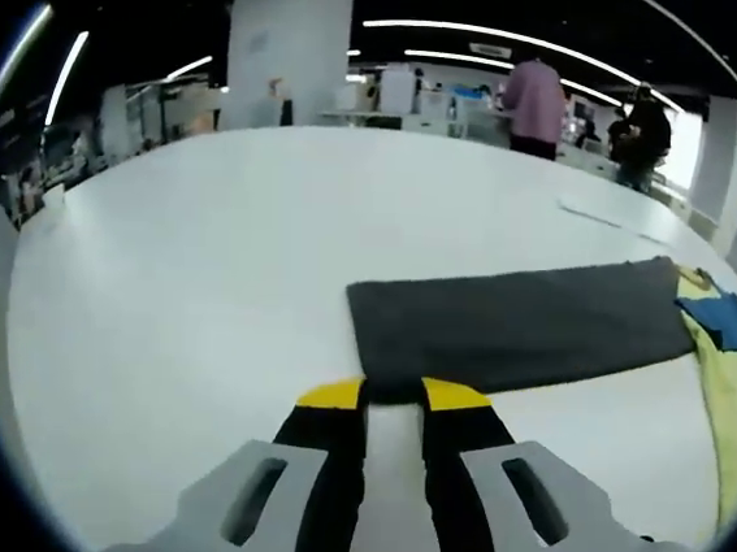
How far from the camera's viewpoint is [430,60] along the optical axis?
4746 millimetres

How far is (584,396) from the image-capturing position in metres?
0.110

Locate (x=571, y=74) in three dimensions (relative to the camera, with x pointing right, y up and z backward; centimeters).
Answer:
(405.0, 411.0, -330.8)

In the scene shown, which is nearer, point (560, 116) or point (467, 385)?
point (467, 385)

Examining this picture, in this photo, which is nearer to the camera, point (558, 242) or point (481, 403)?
point (481, 403)

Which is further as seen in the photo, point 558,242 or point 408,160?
point 408,160

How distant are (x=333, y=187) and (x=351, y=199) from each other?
0.169ft

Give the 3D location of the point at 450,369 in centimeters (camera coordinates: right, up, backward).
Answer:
(4.2, -5.0, -13.6)

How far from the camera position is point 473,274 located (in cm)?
20.5

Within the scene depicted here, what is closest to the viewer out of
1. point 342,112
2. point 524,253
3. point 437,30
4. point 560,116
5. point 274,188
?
point 524,253

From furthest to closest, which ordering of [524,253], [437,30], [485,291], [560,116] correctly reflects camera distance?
[437,30], [560,116], [524,253], [485,291]

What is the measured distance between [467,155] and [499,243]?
48.2cm

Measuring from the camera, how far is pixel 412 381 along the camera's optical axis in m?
0.130

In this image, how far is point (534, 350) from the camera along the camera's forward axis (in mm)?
141

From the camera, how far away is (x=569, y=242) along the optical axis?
0.260 meters

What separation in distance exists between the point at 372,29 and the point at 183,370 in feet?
20.513

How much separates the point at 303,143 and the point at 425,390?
71.9 centimetres

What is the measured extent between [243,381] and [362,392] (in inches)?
2.63

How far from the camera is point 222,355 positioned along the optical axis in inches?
5.42

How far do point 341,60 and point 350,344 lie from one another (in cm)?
338.1

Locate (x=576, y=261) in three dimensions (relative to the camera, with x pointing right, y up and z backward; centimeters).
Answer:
(21.2, 1.2, -22.4)

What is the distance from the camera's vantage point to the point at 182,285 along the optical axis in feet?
0.605

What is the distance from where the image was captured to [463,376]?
13.2cm
